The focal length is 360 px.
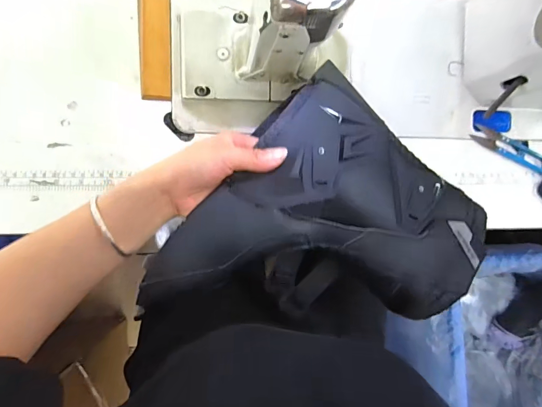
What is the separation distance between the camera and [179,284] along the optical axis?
34.2 centimetres

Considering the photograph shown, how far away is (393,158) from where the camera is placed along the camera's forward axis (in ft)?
1.199

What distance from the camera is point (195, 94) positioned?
1.395ft

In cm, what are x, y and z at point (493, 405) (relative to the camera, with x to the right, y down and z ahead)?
(54.3, 49.0, 87.9)

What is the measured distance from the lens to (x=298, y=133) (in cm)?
34.6

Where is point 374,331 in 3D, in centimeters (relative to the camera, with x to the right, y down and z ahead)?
(16.7, 20.6, 58.2)

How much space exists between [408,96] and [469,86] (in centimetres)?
7.5

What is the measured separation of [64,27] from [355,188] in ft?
1.302

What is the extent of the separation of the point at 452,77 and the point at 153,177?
1.263ft

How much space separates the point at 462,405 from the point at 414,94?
0.531 m

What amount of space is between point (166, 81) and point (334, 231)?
0.859 ft

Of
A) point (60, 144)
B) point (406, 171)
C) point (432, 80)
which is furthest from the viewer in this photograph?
point (432, 80)

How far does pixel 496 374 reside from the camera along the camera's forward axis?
90.7 cm

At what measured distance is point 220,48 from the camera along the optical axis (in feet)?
1.388

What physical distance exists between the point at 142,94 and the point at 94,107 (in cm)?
5.6

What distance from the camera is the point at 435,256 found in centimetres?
36.8

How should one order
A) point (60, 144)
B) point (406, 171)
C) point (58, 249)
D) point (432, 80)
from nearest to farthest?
1. point (58, 249)
2. point (406, 171)
3. point (60, 144)
4. point (432, 80)

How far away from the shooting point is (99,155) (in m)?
0.421

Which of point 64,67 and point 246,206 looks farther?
point 64,67

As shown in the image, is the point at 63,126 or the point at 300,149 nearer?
the point at 300,149

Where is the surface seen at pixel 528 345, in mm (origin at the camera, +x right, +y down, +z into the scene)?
(684, 376, 960)

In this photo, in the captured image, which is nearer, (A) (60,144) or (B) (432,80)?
(A) (60,144)

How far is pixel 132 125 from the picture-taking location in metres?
0.427
